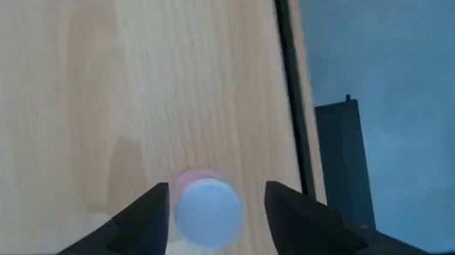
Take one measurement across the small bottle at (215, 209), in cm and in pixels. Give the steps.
Physical size ~ 2.5 cm
Endpoints: (176, 209), (242, 209)
Size in the image = 242 - 176 = 66 px
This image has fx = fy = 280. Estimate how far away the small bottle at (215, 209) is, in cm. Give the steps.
Distance from the camera = focal length * physical size / size in the image = 280 * 2.5 / 66 = 10.6 cm
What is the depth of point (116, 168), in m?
0.162
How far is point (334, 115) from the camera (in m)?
0.570
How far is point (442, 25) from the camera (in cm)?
111.2
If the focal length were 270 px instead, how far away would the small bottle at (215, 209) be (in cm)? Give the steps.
Distance from the camera = focal length * physical size / size in the image = 270 * 2.5 / 66 = 10.2 cm
